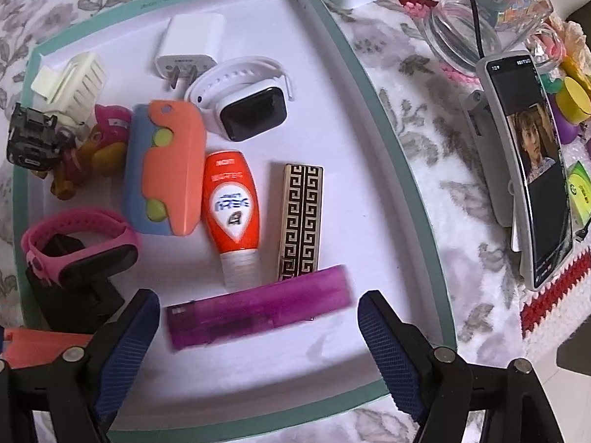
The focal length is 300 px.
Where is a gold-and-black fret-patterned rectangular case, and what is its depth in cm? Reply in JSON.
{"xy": [299, 222], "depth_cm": 15.3}
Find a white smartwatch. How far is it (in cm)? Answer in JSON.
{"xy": [245, 105], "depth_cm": 15.4}
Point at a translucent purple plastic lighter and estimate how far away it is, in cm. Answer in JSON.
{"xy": [258, 309], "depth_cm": 10.9}
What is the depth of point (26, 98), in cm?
17.1
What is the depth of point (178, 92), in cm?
19.1
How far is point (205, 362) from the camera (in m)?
0.15
